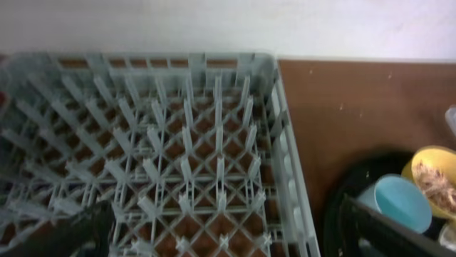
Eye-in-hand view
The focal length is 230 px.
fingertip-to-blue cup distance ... 0.364 meters
